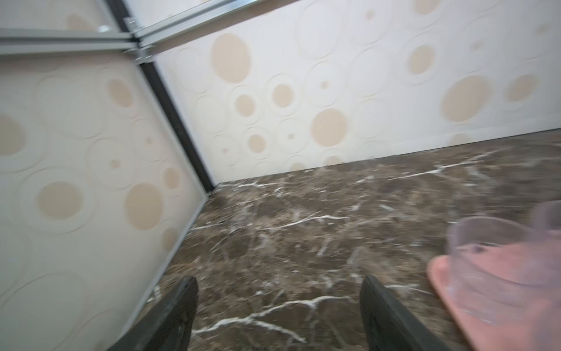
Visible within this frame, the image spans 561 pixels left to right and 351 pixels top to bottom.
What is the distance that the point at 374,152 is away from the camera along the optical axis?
1.937ft

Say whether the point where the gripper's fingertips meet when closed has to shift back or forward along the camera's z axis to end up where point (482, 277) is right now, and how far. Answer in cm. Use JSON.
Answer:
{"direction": "forward", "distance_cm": 10.5}

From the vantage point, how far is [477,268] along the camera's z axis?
0.199 metres

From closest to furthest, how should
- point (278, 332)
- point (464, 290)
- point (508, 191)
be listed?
1. point (464, 290)
2. point (278, 332)
3. point (508, 191)

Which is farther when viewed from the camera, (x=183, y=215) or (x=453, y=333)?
(x=183, y=215)

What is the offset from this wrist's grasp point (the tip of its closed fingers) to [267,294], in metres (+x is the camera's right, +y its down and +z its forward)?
(-0.018, 0.134, 0.233)

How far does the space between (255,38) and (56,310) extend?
2.002 ft

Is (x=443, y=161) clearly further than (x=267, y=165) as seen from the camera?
No

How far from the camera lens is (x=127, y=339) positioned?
0.198ft

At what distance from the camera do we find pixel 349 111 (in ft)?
1.784

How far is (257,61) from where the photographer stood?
506mm

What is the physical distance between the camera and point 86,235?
0.354m

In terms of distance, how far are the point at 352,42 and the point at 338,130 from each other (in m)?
0.201

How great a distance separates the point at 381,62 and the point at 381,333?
550mm

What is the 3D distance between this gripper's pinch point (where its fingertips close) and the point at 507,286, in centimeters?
23.9

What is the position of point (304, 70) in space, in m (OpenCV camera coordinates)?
(0.066, -0.252, 0.507)

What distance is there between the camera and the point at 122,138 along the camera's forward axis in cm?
44.7

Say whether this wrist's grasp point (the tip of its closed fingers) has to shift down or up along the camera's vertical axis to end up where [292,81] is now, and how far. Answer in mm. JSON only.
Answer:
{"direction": "up", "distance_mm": 284}

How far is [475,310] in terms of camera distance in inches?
9.01

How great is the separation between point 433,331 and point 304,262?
0.187 meters

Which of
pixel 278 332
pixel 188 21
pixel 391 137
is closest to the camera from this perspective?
pixel 278 332

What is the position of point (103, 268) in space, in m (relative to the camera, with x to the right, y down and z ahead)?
(-0.332, 0.164, 0.372)

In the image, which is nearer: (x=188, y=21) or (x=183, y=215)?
(x=188, y=21)

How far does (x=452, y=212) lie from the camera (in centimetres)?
35.9

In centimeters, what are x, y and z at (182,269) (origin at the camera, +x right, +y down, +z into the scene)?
(-20.4, 18.6, 41.7)

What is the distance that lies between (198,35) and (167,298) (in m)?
0.578

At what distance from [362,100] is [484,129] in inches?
13.00
